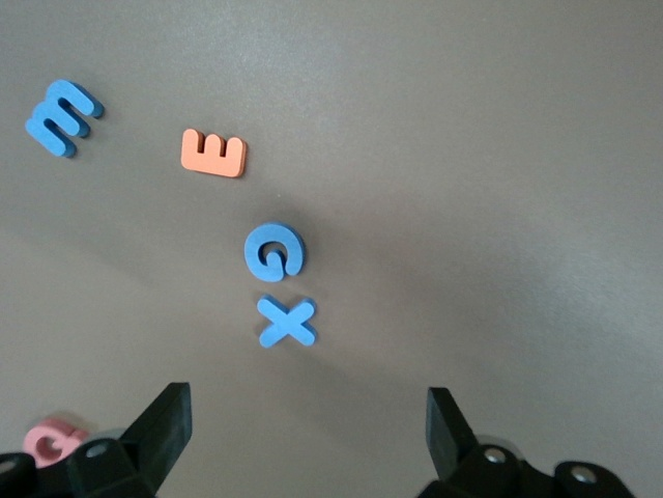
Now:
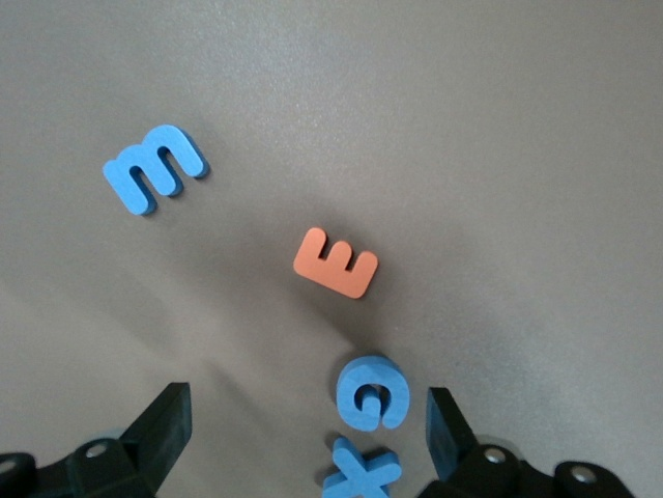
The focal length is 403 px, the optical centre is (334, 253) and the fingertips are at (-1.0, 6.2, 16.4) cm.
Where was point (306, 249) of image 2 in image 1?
[186, 148]
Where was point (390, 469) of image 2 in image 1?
[304, 308]
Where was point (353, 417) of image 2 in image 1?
[263, 272]
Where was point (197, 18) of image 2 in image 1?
out of view
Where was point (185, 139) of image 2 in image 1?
[74, 87]
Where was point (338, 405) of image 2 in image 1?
[248, 264]
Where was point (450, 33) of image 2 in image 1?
out of view
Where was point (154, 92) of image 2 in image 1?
[46, 59]
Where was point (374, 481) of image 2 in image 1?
[295, 321]
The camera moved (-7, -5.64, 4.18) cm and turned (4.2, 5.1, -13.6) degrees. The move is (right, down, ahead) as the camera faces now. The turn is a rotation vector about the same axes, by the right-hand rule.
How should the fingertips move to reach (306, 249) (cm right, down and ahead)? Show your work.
In image 1: (186, 148)
Lens distortion: small
Without the rotation = (186, 148) rotated by (-4.2, -5.1, 13.6) degrees = (174, 139)
Shift in x = 174 − 306 = -132 px
Pixels from centre = 174 − 334 = -160 px
Depth = (focal length × move right − pixels from centre × move ahead) ÷ shift = (403 × (-7) − (-160) × 4.18) ÷ (-132) = (-2821 − (-668.8)) ÷ (-132) = -2152.2 ÷ (-132) = 16.3 cm
Right of the camera = (x − centre x) × depth ÷ focal length = (306 − 334) × 16.3 ÷ 403 = -1.1 cm
Down from the camera = (y − centre y) × depth ÷ focal length = (249 − 253) × 16.3 ÷ 403 = -0.2 cm
From the fingertips = (right, down, depth) − fingertips = (-1.1, -0.2, 16.3) − (-1.0, 6.2, 16.4) = (-0.1, -6.4, -0.1) cm
Would the fingertips close on that exact spot? no
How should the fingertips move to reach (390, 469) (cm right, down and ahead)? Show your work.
In image 1: (304, 308)
Lens distortion: small
Without the rotation = (304, 308) rotated by (-4.2, -5.1, 13.6) degrees = (251, 326)
Shift in y = 326 − 469 = -143 px
Pixels from centre = 326 − 253 = 73 px
Depth = (focal length × move down − pixels from centre × move ahead) ÷ shift = (403 × (-5.64) − 73 × 4.18) ÷ (-143) = (-2272.92 − 305.14) ÷ (-143) = -2578.06 ÷ (-143) = 18.0 cm
Right of the camera = (x − centre x) × depth ÷ focal length = (390 − 334) × 18.0 ÷ 403 = 2.5 cm
Down from the camera = (y − centre y) × depth ÷ focal length = (469 − 253) × 18.0 ÷ 403 = 9.6 cm
From the fingertips = (right, down, depth) − fingertips = (2.5, 9.6, 18.0) − (-1.0, 6.2, 16.4) = (3.5, 3.4, 1.6) cm
Would the fingertips close on that exact spot? no
